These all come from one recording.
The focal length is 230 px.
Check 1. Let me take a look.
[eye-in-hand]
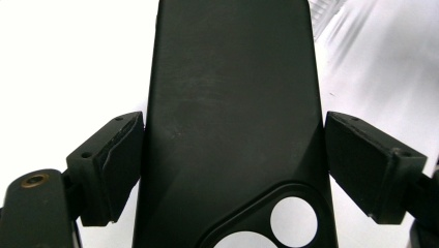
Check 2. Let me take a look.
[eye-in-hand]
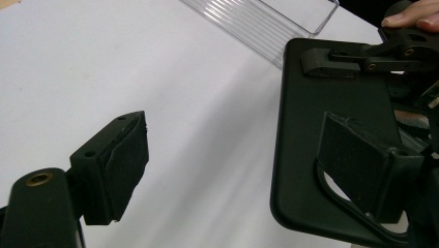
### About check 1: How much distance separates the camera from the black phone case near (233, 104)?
The camera is 9.0cm from the black phone case near (233, 104).

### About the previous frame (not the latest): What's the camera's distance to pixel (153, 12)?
Around 26.8cm.

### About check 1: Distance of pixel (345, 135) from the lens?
7.7cm.

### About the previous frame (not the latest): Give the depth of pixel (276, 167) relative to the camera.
It's about 8.6cm away.

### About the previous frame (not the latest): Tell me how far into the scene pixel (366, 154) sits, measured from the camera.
Pixel (366, 154) sits about 6.7cm away.

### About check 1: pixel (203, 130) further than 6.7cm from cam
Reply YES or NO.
YES.

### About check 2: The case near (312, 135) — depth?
Roughly 14.6cm from the viewpoint.

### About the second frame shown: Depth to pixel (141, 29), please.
I'd estimate 31.3cm.

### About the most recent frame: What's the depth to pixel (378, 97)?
Pixel (378, 97) sits about 16.3cm away.

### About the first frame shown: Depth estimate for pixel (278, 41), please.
Pixel (278, 41) sits about 9.8cm away.

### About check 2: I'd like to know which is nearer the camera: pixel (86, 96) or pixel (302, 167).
Pixel (302, 167) is closer to the camera.

